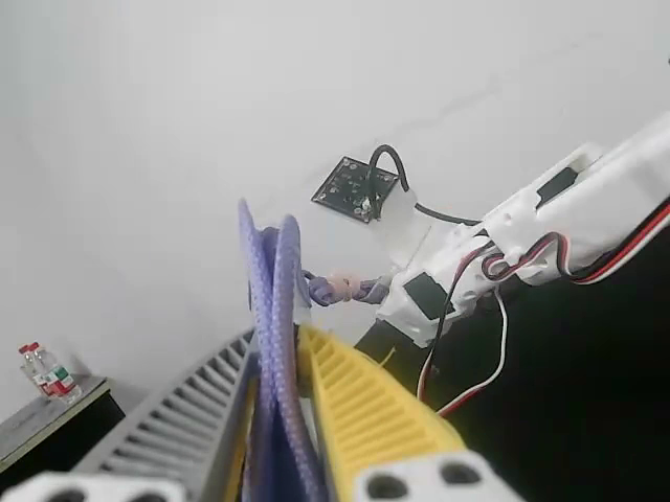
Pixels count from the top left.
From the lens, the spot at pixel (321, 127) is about ninety-four centimetres away.
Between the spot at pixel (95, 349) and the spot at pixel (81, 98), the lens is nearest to the spot at pixel (81, 98).
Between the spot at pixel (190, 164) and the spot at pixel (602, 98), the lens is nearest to the spot at pixel (602, 98).
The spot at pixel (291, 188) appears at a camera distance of one hundred one centimetres.
